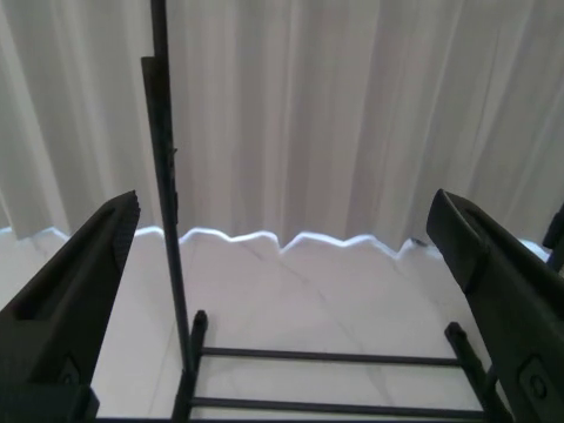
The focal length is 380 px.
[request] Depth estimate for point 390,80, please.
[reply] 3.9 ft
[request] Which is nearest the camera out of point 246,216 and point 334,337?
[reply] point 334,337
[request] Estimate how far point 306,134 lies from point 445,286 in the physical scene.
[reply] 2.3 ft
